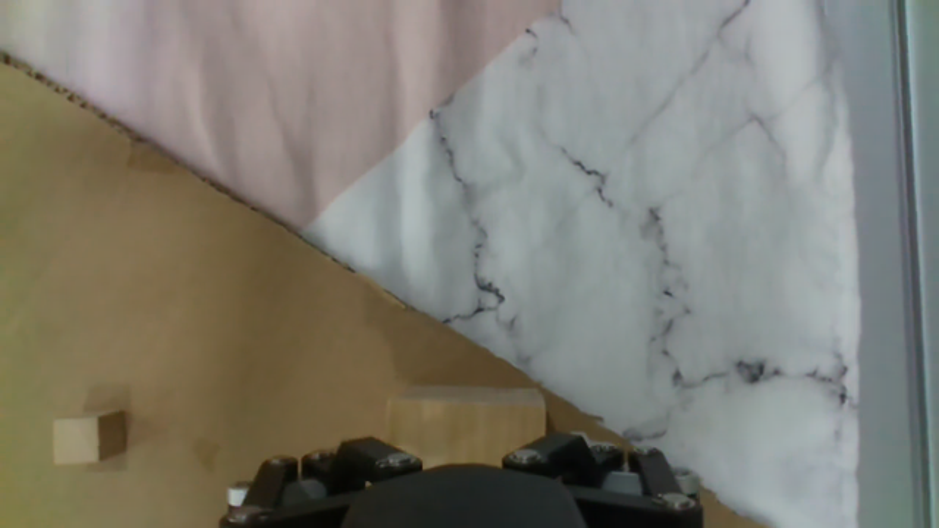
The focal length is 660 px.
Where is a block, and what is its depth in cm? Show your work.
Position in the image: (455, 424)
Endpoints: (388, 427), (545, 427)
Span in pixels = 545 - 388 = 157 px
Real span ≈ 5.7 cm
Distance = focal length × real span / span in pixels = 660 × 5.7 / 157 = 24.0 cm
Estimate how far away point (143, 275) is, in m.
0.31
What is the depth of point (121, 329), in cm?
31.0
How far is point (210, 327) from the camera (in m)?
0.31
